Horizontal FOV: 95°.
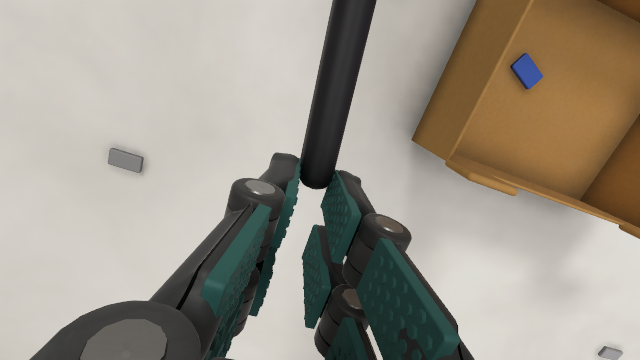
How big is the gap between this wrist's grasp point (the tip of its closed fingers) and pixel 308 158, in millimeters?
30

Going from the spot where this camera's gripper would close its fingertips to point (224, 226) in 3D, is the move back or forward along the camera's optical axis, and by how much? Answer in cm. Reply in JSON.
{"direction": "back", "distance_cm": 5.7}

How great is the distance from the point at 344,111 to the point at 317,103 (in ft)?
0.038

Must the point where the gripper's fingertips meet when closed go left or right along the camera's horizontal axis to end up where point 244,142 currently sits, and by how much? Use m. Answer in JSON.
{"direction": "left", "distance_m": 0.104}

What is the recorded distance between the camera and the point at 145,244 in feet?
1.593

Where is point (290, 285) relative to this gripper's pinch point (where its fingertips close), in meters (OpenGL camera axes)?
(-0.045, -0.168, -0.401)

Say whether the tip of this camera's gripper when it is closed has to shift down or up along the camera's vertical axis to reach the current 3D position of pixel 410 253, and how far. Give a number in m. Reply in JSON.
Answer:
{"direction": "down", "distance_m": 0.109}

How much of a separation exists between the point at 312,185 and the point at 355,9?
7.1 centimetres

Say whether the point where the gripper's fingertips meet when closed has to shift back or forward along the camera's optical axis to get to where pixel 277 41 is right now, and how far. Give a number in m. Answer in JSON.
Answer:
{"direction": "forward", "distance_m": 0.267}

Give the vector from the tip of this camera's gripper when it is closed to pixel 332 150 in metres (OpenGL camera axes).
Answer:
(0.013, 0.033, 0.001)

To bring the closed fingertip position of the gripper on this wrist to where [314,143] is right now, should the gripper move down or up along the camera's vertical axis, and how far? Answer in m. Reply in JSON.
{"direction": "up", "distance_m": 0.036}

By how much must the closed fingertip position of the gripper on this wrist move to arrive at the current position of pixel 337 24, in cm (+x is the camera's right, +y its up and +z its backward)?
(1.4, 7.9, 1.7)

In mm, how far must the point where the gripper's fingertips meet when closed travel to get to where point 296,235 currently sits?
376

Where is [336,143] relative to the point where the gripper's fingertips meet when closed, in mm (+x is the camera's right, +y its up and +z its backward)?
(15, 36, 2)

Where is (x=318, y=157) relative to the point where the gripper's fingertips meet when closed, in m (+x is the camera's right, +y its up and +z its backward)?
(0.007, 0.030, 0.002)

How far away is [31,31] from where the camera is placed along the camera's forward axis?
1.232 feet

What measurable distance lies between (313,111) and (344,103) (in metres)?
0.013

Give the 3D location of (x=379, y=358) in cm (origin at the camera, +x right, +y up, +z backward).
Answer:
(12.1, -36.4, -60.0)

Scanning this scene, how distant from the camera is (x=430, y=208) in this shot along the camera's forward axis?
1.611 feet

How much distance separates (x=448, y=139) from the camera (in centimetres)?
34.8
